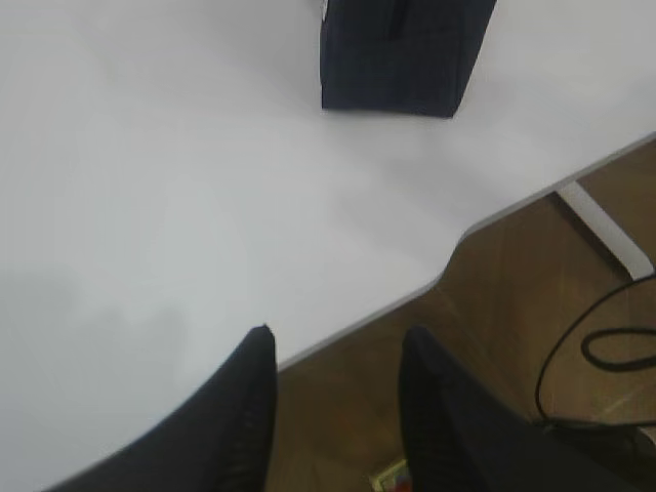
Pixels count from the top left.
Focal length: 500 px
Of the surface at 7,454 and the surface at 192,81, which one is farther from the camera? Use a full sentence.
In this photo, of the surface at 192,81 and the surface at 7,454, the more distant one is the surface at 192,81.

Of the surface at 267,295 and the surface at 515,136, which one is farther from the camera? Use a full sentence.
In this photo, of the surface at 515,136 and the surface at 267,295, the more distant one is the surface at 515,136.

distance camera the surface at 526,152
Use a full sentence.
Measured from the camera, the surface at 526,152 is 48.3 cm away.

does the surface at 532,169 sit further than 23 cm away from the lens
yep

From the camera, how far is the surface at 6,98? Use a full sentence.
The z-distance from the camera to the surface at 6,98 is 52.2 cm.

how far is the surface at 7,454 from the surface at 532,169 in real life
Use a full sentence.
A straight line from the surface at 532,169 to the surface at 7,454 would be 47.8 cm long.

